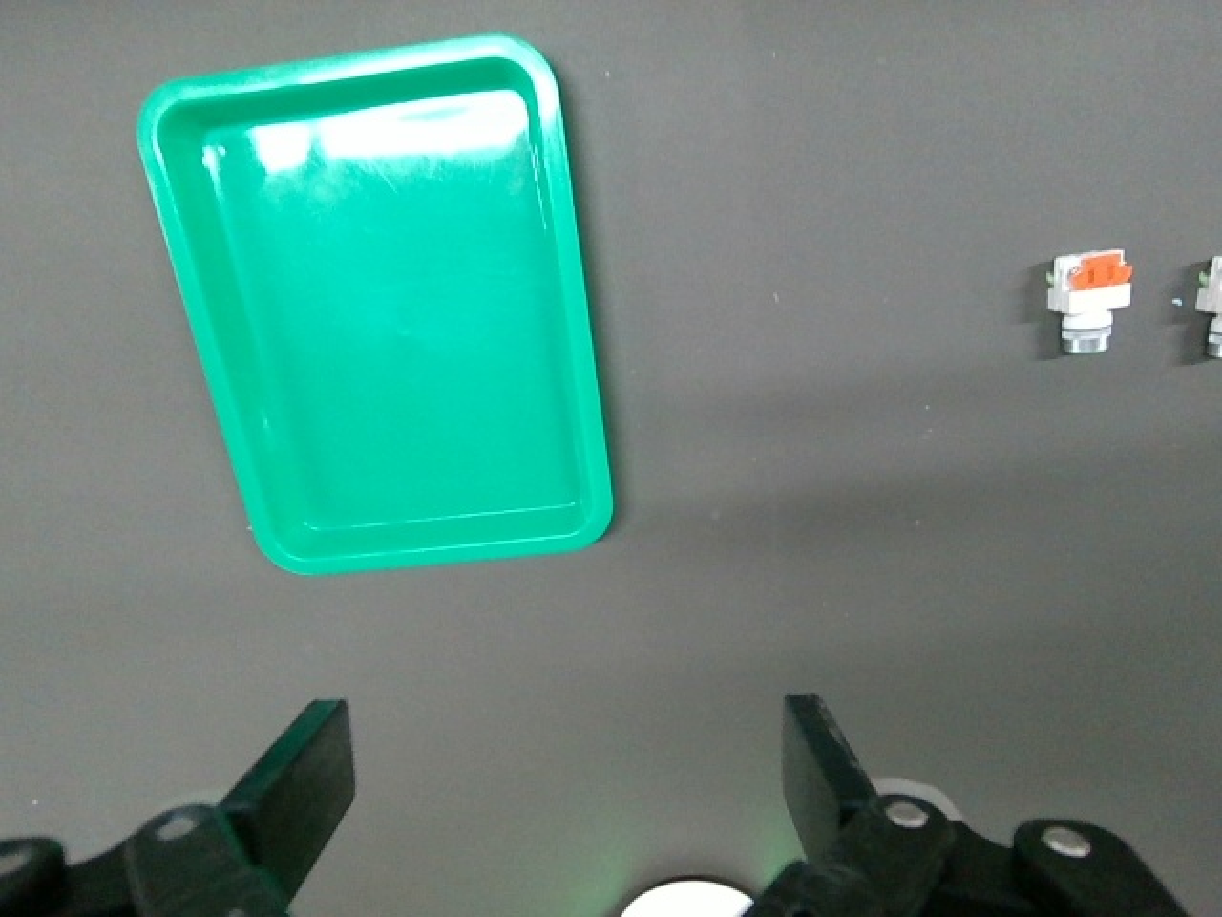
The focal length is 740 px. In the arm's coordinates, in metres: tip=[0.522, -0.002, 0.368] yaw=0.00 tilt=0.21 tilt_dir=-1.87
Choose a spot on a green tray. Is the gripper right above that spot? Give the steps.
Green tray: at (367, 209)
Spot straight below the gripper: (633, 404)
Error right in the image ≈ -0.174 m
Error up in the image ≈ 0.136 m
Image right, in the arm's axes = (cos(yaw), sin(yaw)) = (cos(0.00), sin(0.00)) = (1.000, 0.000)
Image up, in the arm's axes = (-sin(yaw), cos(yaw)) = (0.000, 1.000)
Move = error right · image right + error up · image up = -0.174 · (1.000, 0.000) + 0.136 · (0.000, 1.000) = (-0.174, 0.136) m
Target = tip + move = (0.522, -0.002) + (-0.174, 0.136) = (0.348, 0.134) m
Distance to move = √((-0.174)² + 0.136²) = 0.221 m
Lined up (within 0.02 m)? 0.221 ≥ 0.02, so no
